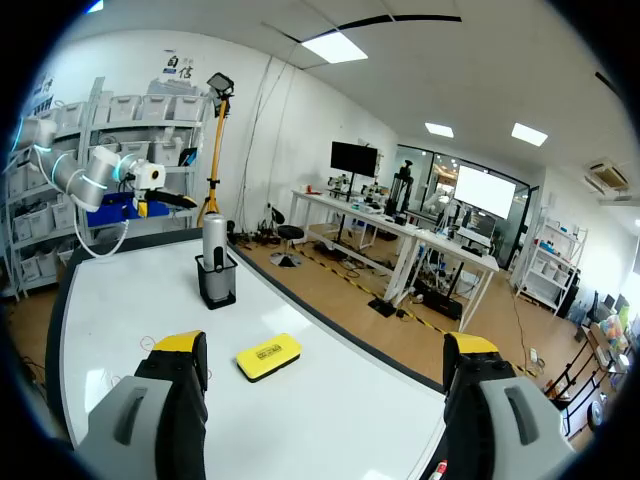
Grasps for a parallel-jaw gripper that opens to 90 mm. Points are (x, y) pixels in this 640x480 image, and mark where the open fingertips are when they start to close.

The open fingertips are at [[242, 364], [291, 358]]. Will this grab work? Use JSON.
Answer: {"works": false, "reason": "too_narrow"}

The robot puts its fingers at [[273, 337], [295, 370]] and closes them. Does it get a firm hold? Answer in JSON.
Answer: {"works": true}

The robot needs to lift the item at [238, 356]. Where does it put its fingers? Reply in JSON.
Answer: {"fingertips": [[252, 346], [284, 378]]}

